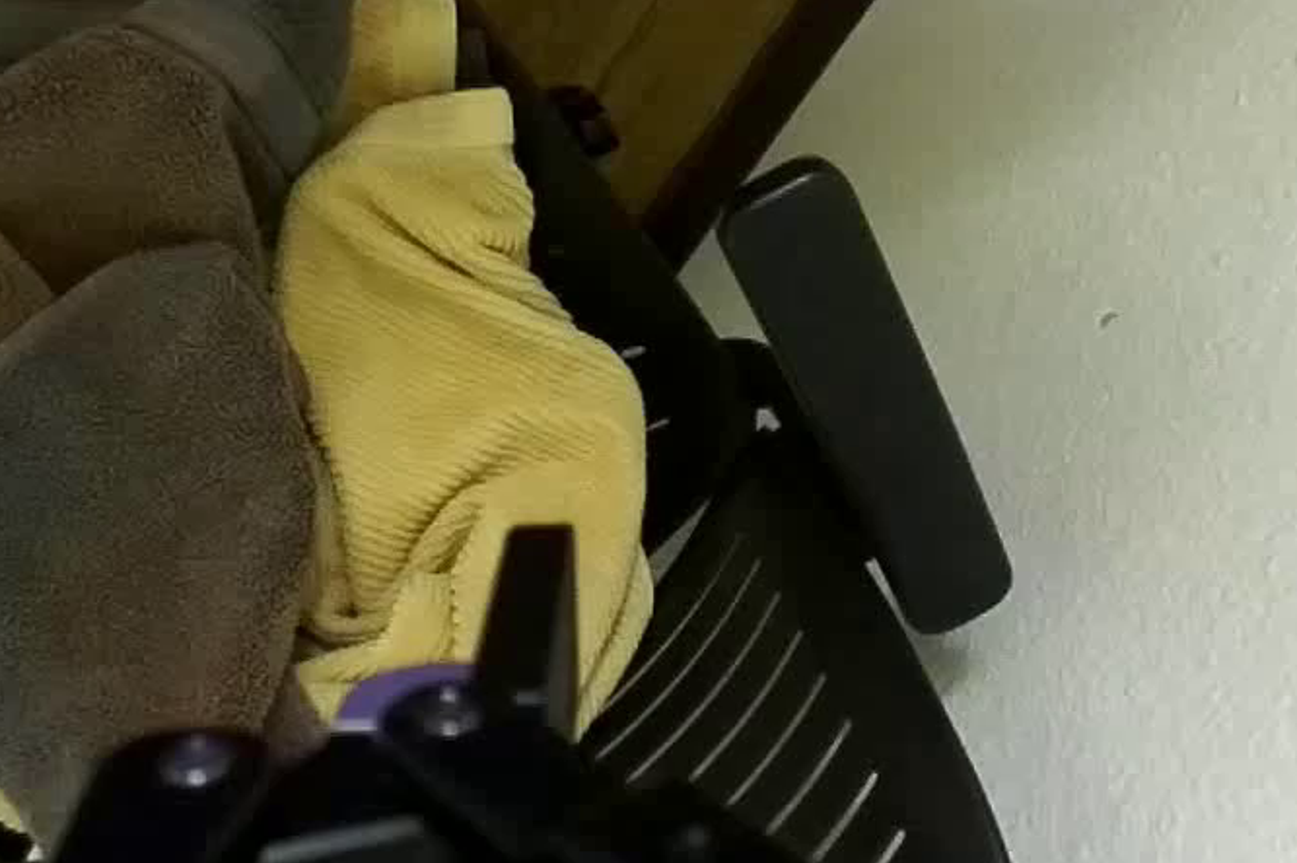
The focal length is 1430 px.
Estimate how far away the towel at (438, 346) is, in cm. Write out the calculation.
Actual size ≈ 13.6 cm
Edges: (297, 354), (594, 339)
Apparent size = √((594 − 297)² + (354 − 339)²) = 297 px
Distance from the camera = focal length × actual size ÷ apparent size = 1430 × 13.6 ÷ 297 = 65.5 cm
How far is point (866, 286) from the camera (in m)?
0.546
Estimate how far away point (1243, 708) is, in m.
0.597
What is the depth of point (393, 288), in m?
0.653
